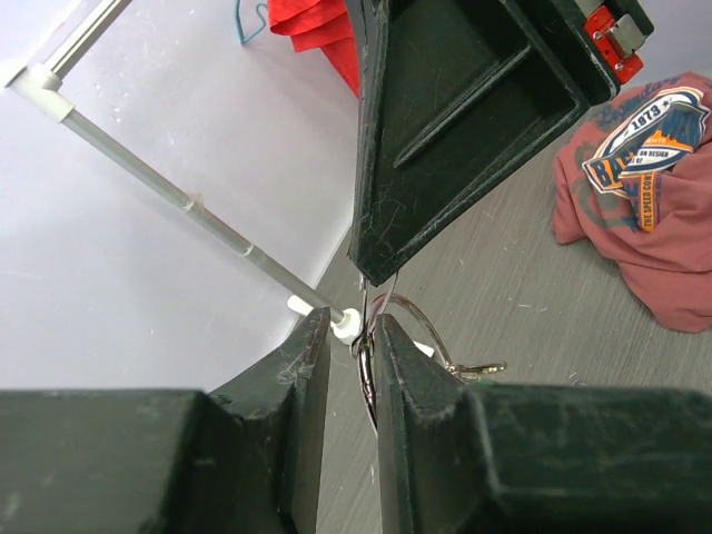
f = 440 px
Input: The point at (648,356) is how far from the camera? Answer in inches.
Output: 18.4 in.
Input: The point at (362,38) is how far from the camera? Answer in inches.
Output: 5.5 in.
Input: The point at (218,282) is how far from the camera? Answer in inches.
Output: 31.2 in.
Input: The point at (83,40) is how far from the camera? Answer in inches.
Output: 17.2 in.
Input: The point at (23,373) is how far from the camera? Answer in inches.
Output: 24.4 in.
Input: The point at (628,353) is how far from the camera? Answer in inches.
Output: 18.9 in.
